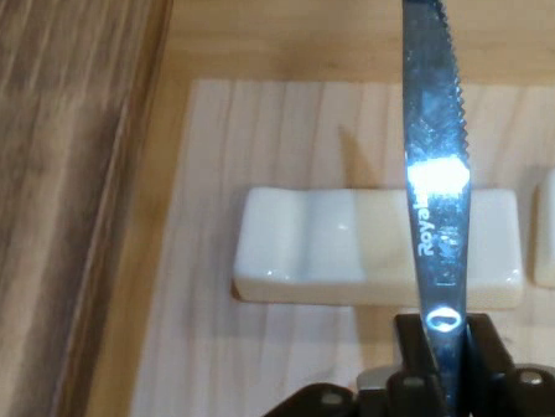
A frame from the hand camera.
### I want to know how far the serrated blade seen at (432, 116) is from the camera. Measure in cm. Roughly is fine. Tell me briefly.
About 17 centimeters from the camera.

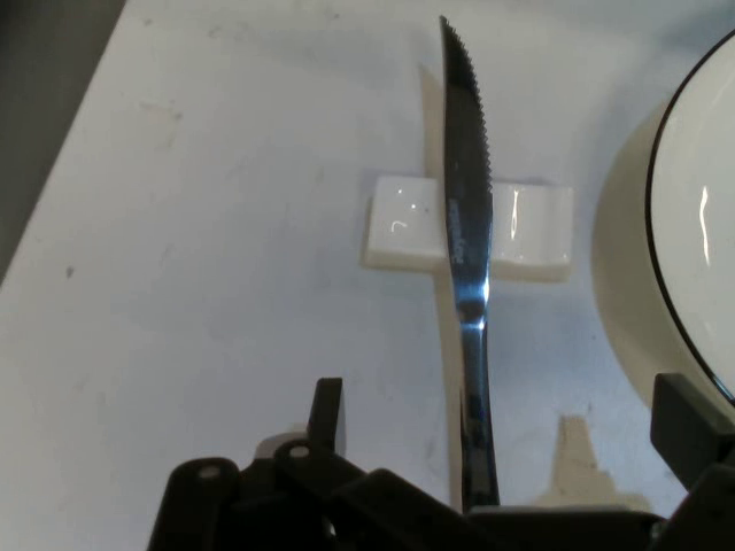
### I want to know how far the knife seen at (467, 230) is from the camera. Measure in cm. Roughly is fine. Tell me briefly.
About 25 centimeters from the camera.

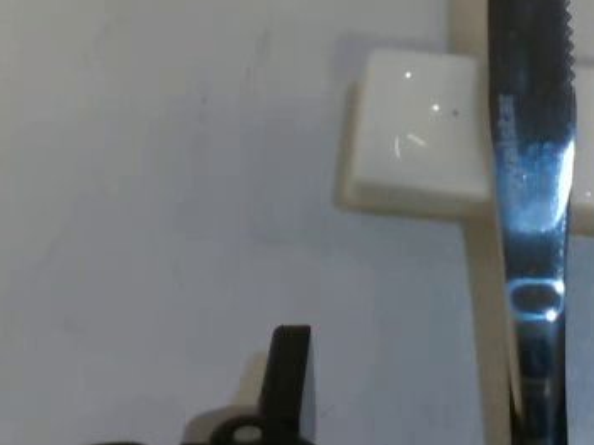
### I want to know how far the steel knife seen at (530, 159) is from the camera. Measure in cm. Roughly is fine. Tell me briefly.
About 20 centimeters from the camera.

